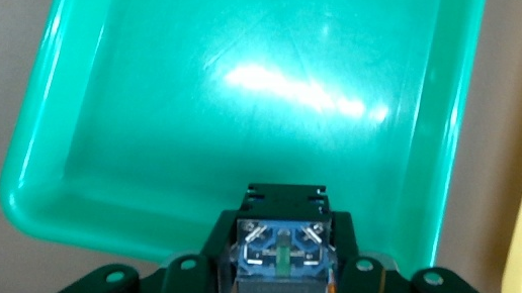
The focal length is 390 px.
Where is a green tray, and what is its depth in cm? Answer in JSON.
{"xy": [267, 11], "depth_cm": 26.0}
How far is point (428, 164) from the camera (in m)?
0.244
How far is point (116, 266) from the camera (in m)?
0.114
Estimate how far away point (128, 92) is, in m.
0.250
